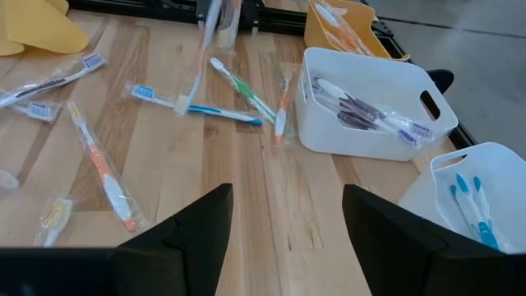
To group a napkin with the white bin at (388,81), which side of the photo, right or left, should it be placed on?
right
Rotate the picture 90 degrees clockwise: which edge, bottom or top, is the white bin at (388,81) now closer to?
bottom
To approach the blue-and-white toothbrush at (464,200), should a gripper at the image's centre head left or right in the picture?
right
